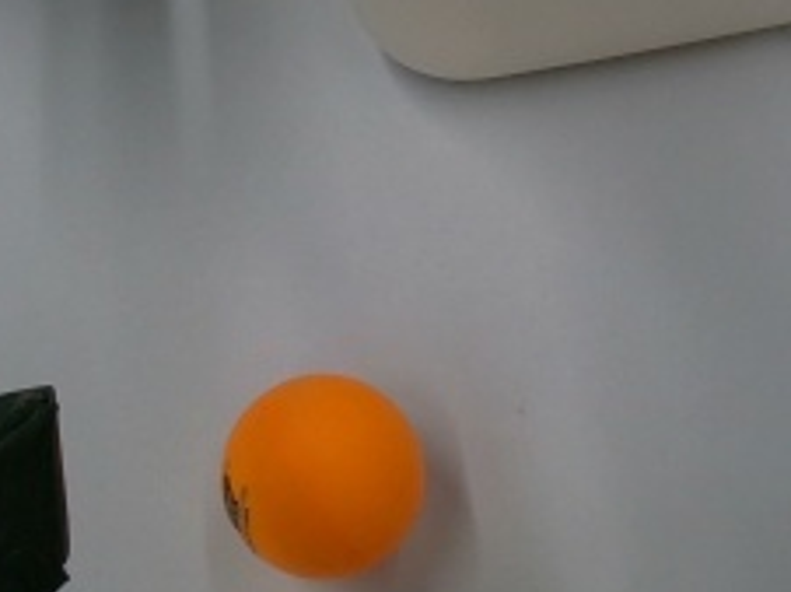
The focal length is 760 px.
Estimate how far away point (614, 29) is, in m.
0.19
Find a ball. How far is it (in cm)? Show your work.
Position in the image: (323, 471)
Endpoints: (325, 376), (325, 579)
Apparent size = 579 − 376 = 203 px
Physical size ≈ 3.8 cm
Depth = focal length × physical size / apparent size = 760 × 3.8 / 203 = 14.2 cm
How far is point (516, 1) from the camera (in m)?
0.18
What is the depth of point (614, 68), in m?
0.21
